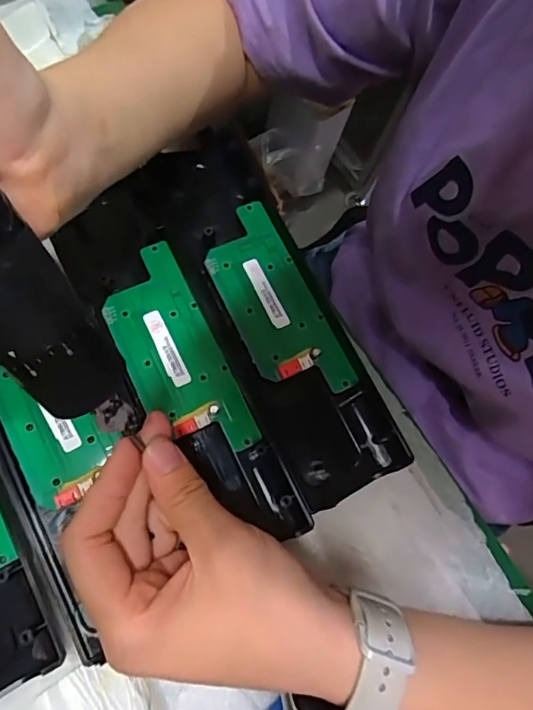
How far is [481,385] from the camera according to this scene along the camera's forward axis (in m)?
0.30

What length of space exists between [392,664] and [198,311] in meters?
0.20

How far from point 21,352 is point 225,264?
0.18 meters

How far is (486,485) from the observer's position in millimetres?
435

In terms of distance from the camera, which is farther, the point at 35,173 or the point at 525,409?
the point at 525,409

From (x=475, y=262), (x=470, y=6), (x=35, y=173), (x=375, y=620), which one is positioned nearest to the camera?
(x=35, y=173)

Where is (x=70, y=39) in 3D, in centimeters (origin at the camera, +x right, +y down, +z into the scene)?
(-14.5, -23.5, 35.8)

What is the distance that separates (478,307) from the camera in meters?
0.29

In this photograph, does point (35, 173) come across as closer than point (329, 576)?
Yes

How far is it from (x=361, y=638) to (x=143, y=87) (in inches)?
9.78

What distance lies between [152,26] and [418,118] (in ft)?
0.51

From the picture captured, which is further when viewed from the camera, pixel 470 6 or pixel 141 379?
pixel 141 379

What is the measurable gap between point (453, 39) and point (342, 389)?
19.4cm

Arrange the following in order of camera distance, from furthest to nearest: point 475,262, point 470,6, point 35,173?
point 475,262 > point 470,6 > point 35,173

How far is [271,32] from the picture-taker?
285mm

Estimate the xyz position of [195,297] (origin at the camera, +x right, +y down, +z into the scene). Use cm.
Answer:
(-4.5, -3.6, 30.8)

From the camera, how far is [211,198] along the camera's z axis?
33.3 centimetres

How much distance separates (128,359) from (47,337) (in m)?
0.14

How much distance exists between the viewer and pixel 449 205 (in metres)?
0.27

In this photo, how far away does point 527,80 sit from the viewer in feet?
0.72

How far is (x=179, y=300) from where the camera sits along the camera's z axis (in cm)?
30.4

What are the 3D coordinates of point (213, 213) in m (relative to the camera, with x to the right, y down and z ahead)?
(-0.036, -0.095, 0.329)

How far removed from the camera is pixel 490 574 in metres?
0.30
